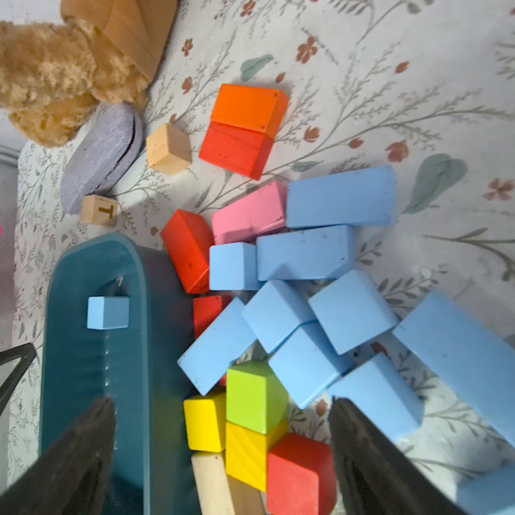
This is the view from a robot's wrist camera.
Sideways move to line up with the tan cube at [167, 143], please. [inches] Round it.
left: 2in

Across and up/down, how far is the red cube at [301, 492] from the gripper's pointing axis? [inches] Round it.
right: 2in, down: 3in

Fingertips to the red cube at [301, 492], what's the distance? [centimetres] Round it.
around 10cm

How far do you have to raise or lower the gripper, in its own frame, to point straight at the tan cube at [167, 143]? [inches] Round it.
up: 2in

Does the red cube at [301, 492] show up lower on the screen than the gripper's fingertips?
yes

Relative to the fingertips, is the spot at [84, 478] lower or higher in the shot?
lower

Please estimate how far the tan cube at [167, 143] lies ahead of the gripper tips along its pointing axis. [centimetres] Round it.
around 20cm

